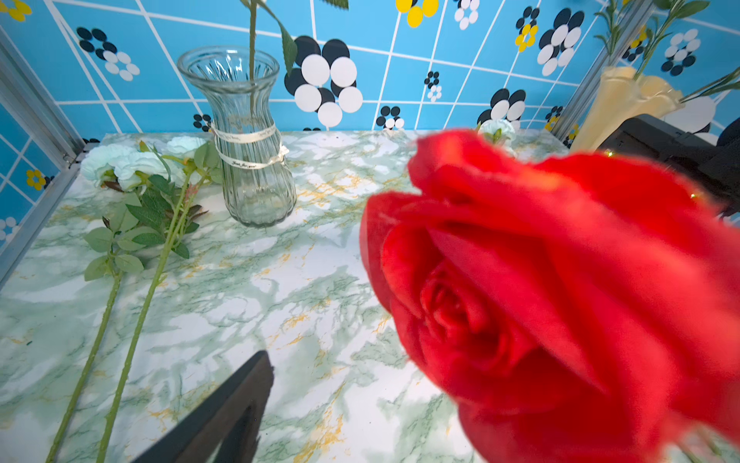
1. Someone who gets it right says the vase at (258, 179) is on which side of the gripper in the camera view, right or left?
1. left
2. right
1
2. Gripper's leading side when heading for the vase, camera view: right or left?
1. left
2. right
1
